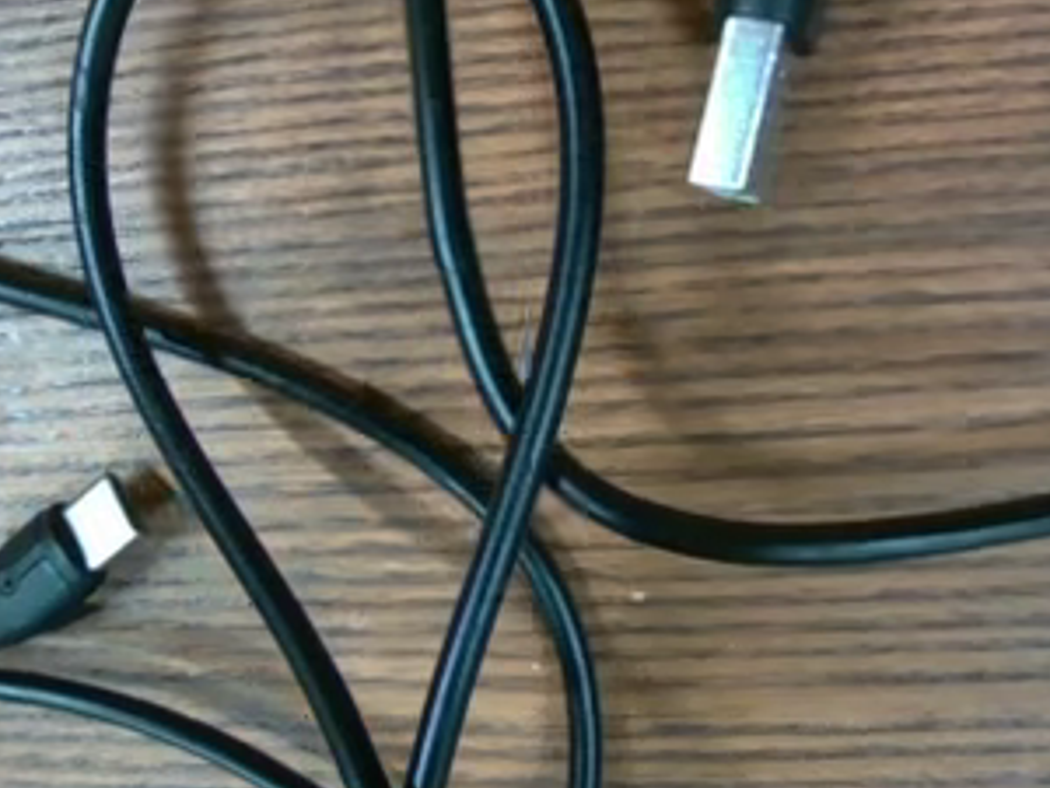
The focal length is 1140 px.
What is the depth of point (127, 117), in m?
0.11
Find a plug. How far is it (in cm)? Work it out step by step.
Location: (43, 576)
Edge pixels: (14, 534), (86, 606)
Size in the image = √((86 - 14)² + (606 - 534)²) = 102 px
Real size ≈ 1.1 cm
Distance = focal length · real size / size in the image = 1140 · 1.1 / 102 = 12.3 cm
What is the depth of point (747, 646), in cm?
11.2
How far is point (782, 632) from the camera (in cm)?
11.1
